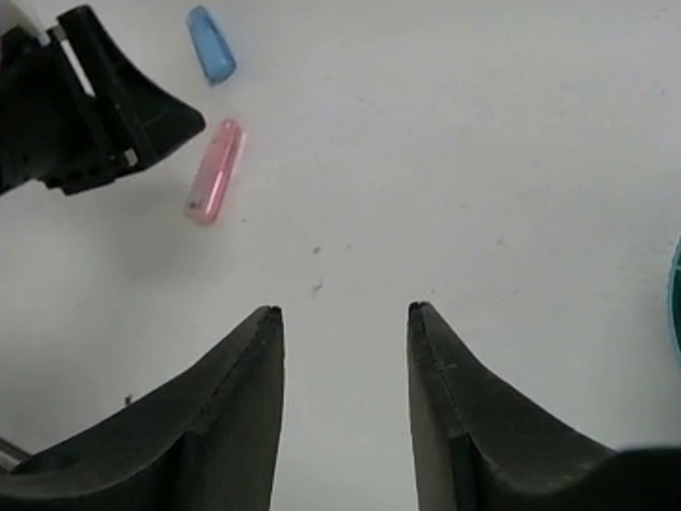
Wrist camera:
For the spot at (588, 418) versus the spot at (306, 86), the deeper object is the spot at (306, 86).
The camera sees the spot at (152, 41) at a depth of 66.3 cm.
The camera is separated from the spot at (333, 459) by 45.6 cm.
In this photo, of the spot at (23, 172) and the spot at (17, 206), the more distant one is the spot at (17, 206).
